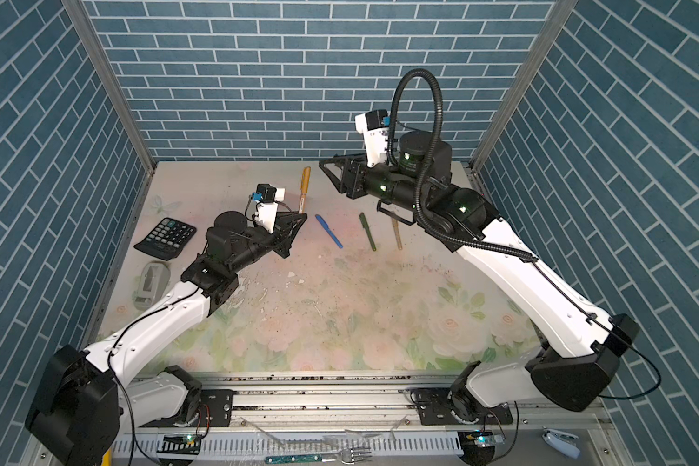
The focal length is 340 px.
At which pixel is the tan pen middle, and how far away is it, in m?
(394, 218), 0.550 m
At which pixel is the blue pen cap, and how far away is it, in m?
(321, 220), 1.078 m
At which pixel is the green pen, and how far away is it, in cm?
(363, 221), 107.3 cm
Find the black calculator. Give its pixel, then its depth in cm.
(167, 240), 100.7 cm
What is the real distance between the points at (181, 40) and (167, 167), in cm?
47.2
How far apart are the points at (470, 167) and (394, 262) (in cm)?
54.5
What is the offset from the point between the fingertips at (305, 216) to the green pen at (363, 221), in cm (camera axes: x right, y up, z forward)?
18.8, -3.5, 32.6
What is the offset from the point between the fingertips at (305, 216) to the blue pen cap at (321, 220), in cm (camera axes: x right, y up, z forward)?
5.4, -3.4, 33.1
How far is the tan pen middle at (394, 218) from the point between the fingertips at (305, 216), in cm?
24.2
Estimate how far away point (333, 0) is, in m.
0.843
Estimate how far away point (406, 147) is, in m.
0.481
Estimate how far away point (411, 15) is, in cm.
88.0
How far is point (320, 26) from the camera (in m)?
0.892
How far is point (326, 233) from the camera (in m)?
1.058
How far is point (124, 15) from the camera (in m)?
0.876
